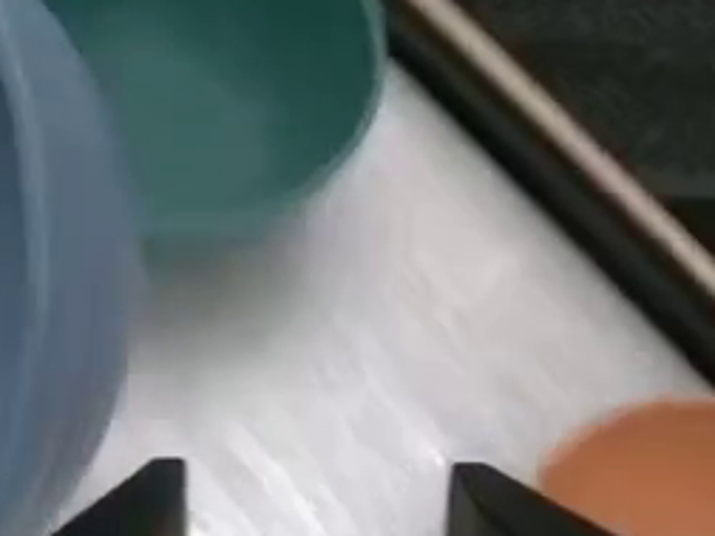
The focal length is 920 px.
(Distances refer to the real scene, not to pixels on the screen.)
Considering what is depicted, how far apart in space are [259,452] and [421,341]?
0.082m

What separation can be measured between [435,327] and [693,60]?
0.595 meters

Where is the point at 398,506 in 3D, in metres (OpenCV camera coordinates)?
(0.014, 0.089, 0.339)

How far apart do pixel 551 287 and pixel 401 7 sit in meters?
0.151

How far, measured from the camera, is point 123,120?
0.382 m

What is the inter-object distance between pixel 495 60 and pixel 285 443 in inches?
8.11

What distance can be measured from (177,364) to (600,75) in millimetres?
598

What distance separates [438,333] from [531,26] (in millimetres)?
528

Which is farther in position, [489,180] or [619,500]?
[489,180]

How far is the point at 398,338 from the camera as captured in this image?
1.225 feet

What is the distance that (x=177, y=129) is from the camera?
0.386m

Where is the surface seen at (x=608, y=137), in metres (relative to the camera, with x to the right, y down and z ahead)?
(0.202, -0.105, 0.808)

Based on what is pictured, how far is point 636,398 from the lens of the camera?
385 mm

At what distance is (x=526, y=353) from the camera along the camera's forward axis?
1.258ft

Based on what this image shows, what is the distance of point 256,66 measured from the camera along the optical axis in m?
0.397

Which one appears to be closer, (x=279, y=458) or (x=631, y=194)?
(x=279, y=458)

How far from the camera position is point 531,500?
0.095 metres

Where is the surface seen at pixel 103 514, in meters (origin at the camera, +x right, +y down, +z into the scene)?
(-0.024, 0.023, 0.082)

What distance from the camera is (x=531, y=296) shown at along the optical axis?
0.397m

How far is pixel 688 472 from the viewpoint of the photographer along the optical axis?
1.124 ft
